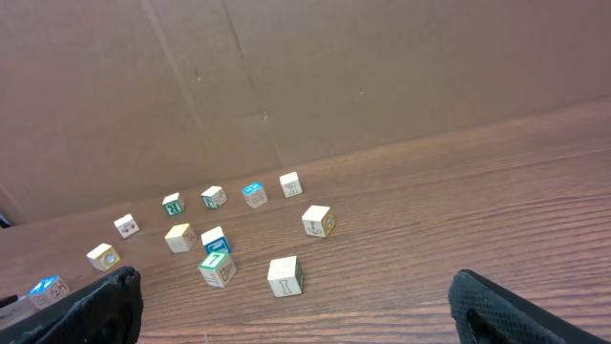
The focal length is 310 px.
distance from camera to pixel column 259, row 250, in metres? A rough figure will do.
0.42 metres
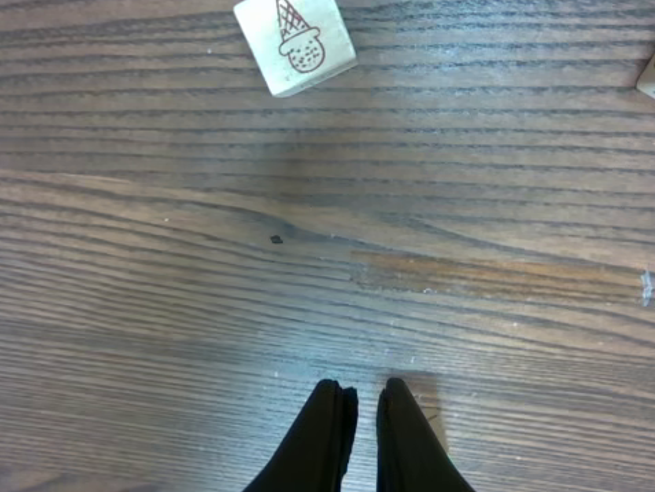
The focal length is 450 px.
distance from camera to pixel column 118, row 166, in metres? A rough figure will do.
0.19 metres
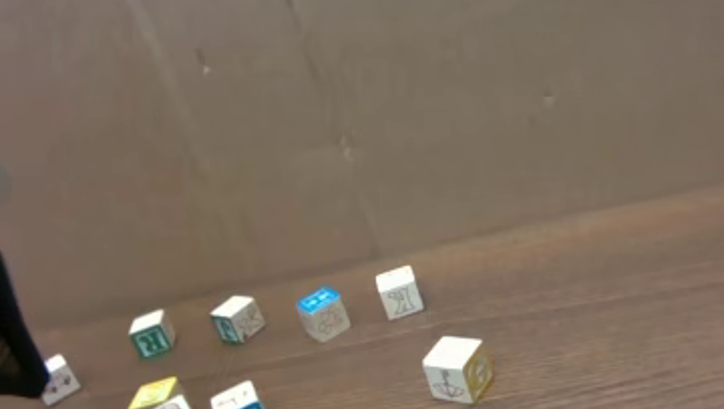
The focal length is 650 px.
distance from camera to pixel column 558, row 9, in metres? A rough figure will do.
0.55 metres
